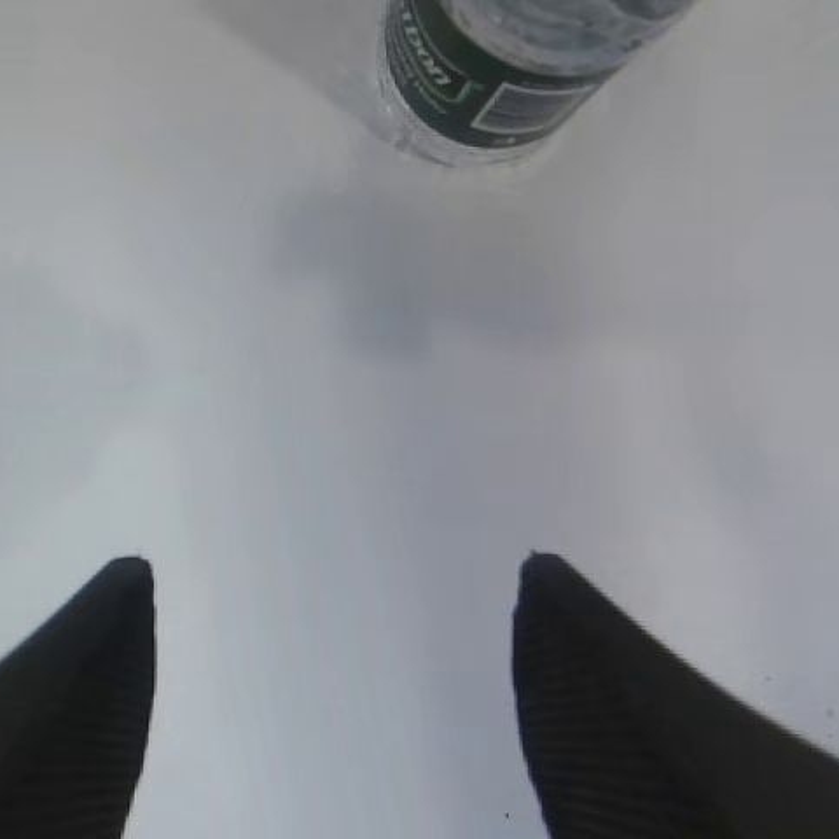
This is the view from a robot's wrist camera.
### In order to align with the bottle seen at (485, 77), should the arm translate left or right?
right

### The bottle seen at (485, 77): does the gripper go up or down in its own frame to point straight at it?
up

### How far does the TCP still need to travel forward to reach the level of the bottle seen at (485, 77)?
9.6 centimetres

